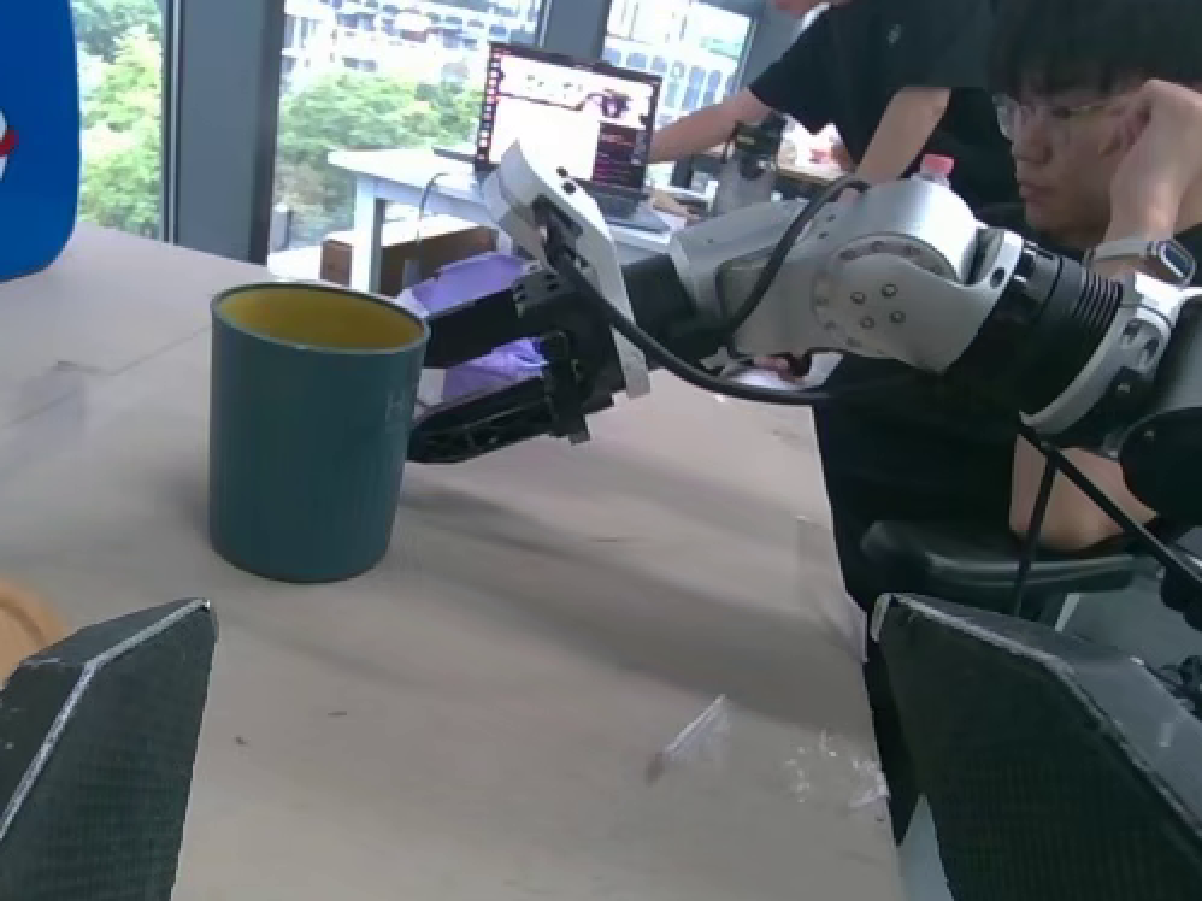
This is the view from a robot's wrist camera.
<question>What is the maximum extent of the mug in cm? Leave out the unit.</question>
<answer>10.9</answer>
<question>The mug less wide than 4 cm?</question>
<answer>Nope</answer>
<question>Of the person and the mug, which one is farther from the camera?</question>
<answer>person</answer>
